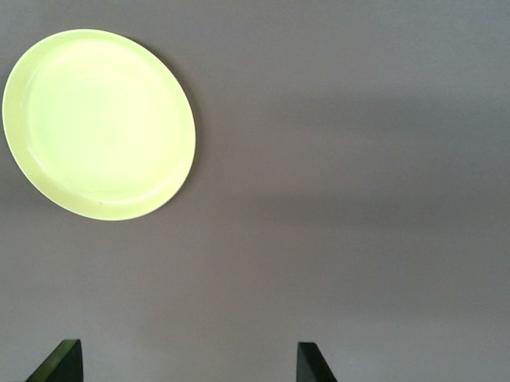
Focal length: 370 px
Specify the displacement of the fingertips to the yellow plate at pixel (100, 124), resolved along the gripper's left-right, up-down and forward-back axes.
10.3 centimetres to the left, 13.0 centimetres up, 21.5 centimetres forward
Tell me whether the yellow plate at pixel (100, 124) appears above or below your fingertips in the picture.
above
